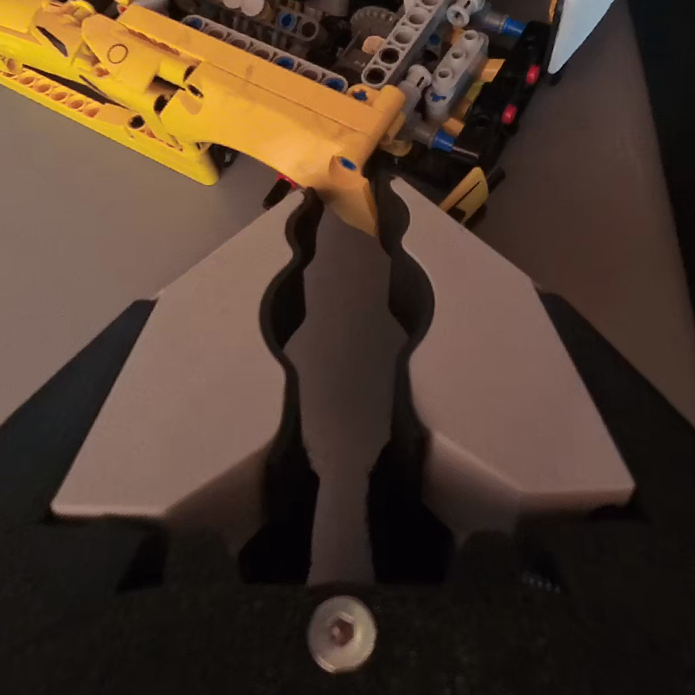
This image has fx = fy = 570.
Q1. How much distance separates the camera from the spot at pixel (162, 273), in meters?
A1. 0.179 meters

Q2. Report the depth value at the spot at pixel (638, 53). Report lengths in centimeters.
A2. 18.7 centimeters

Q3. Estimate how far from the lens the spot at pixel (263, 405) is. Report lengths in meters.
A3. 0.079 meters

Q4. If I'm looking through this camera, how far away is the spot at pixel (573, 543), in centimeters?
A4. 6.5 centimeters

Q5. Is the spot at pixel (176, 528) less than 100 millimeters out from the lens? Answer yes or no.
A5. yes

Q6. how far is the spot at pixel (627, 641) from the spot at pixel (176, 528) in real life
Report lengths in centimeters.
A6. 4.5 centimeters

